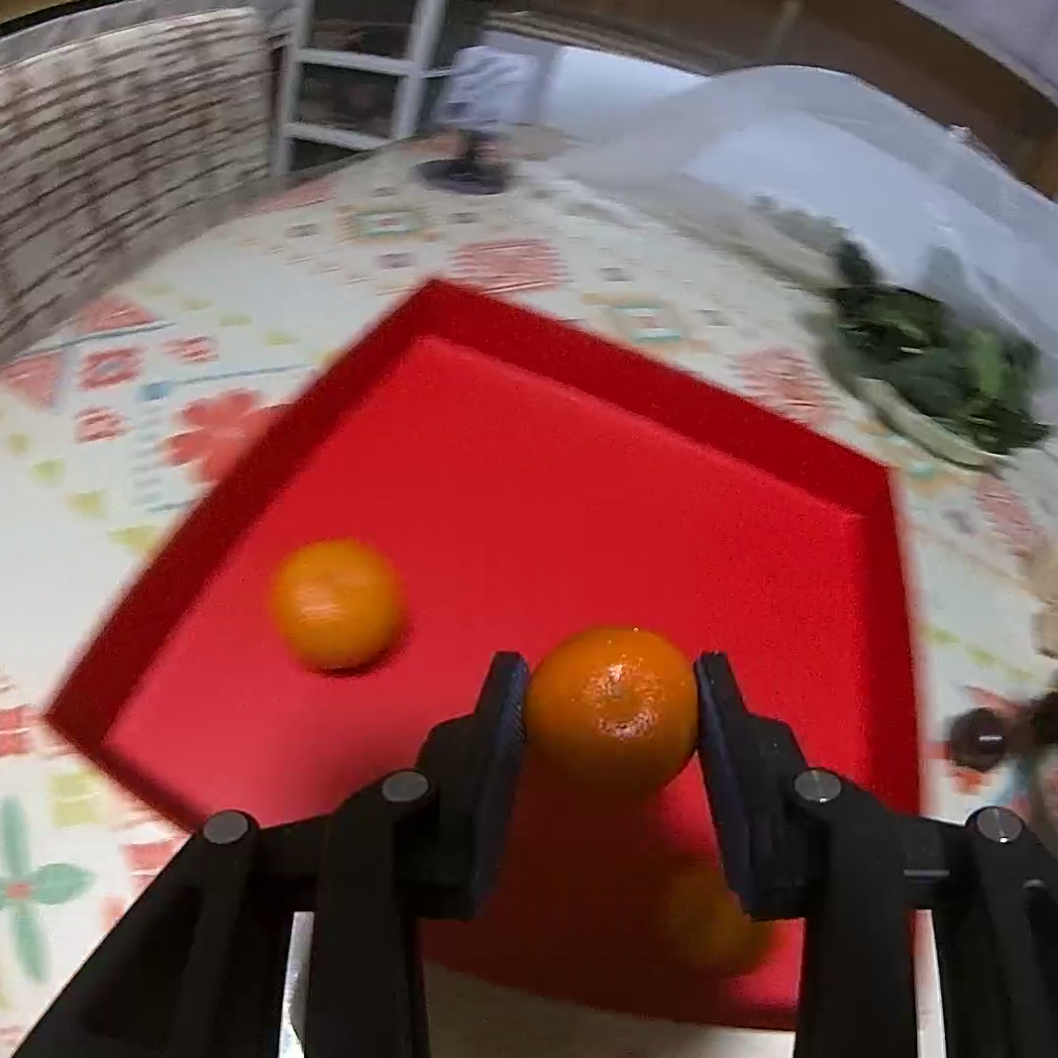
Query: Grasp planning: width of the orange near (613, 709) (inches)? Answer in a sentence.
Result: Side to side, the width of the orange near (613, 709) is about 1.2 in.
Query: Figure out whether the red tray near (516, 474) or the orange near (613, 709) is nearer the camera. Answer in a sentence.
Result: Comparing the orange near (613, 709) and the red tray near (516, 474), the smaller distance from the camera belongs to the orange.
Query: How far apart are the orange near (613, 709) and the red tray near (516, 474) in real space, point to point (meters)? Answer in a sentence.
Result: The vector from the orange near (613, 709) to the red tray near (516, 474) has a length of 0.146 m.
